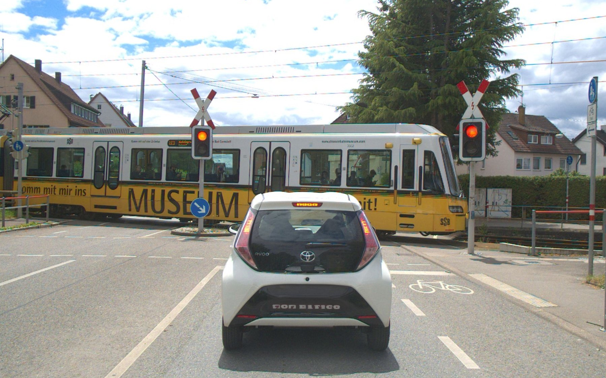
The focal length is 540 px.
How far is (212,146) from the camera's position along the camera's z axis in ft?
65.4

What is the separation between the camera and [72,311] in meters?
6.62

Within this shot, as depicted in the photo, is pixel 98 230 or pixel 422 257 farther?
pixel 98 230

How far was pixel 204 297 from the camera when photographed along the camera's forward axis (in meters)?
7.53

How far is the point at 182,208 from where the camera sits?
2051 cm

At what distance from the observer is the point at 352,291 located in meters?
4.96

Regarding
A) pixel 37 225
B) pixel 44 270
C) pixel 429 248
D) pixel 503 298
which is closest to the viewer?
pixel 503 298

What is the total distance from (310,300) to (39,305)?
13.3 feet

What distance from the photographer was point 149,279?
899 cm

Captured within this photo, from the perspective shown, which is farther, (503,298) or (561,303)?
(503,298)

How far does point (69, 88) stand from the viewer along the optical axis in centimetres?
6881

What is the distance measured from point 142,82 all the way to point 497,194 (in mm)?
26378

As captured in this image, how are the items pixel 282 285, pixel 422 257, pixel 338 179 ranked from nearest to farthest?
pixel 282 285, pixel 422 257, pixel 338 179

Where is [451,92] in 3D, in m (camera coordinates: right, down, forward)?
(6.75, -4.16, 24.56)

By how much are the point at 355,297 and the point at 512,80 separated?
2307 cm

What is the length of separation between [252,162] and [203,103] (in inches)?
179

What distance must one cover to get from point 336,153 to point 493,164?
44117 millimetres

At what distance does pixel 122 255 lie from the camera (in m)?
12.0

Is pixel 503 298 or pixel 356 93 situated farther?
pixel 356 93

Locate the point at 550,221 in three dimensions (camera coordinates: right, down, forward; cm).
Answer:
(1127, 142, 2473)

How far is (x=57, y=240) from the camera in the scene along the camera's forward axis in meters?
15.1

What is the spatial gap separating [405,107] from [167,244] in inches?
672

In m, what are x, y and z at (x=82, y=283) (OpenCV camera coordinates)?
(-3.45, 1.41, 8.56)
